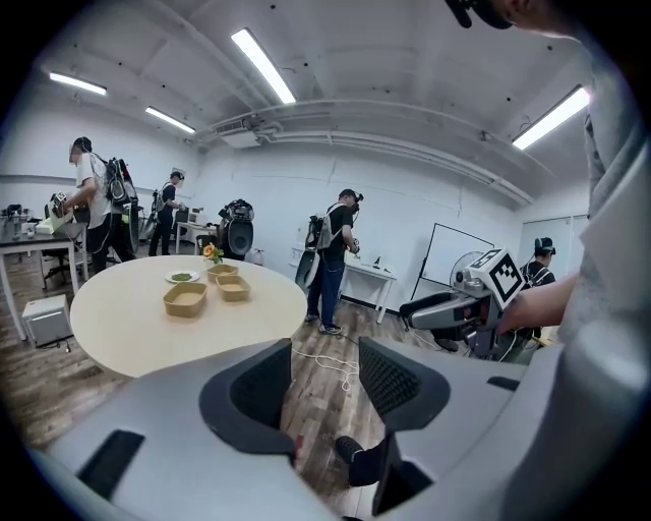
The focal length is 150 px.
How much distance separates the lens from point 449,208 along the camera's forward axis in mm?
2288

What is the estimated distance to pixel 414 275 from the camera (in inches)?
97.87

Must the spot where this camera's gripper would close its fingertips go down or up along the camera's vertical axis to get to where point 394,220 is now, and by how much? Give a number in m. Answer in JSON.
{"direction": "up", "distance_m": 0.813}

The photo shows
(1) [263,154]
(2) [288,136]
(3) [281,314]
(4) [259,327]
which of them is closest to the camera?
(4) [259,327]

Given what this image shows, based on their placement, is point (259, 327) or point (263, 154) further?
point (263, 154)

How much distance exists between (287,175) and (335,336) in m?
3.170

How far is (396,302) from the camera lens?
258.2 cm

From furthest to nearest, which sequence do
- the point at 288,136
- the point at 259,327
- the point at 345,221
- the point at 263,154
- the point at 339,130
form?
the point at 263,154
the point at 288,136
the point at 339,130
the point at 345,221
the point at 259,327

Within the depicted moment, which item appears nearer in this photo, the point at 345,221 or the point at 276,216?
the point at 345,221

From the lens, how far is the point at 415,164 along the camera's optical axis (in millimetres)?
2383

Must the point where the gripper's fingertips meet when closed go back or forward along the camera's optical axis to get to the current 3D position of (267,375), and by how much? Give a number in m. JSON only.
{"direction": "back", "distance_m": 0.033}

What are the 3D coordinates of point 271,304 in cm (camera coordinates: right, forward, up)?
(-20.7, 56.3, -16.2)

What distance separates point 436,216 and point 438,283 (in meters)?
1.208

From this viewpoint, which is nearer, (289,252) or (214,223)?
(289,252)

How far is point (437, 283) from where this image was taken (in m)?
2.250

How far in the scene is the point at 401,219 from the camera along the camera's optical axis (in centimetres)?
251.2

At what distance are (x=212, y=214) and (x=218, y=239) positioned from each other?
1.744 meters

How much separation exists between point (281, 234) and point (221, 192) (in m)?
2.291

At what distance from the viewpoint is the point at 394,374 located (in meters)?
0.067

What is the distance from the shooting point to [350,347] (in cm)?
150.6

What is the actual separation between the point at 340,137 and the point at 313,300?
2.739m

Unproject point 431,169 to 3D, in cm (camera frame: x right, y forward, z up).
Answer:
(204.2, 231.3, 179.0)

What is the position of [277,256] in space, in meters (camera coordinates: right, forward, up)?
(-0.976, 3.058, 0.122)

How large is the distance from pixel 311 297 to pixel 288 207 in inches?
79.54

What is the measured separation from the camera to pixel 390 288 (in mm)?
2181

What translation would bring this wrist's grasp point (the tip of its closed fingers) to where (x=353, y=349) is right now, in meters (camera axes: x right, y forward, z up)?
(0.294, 1.370, -0.863)

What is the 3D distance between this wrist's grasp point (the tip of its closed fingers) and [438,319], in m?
0.176
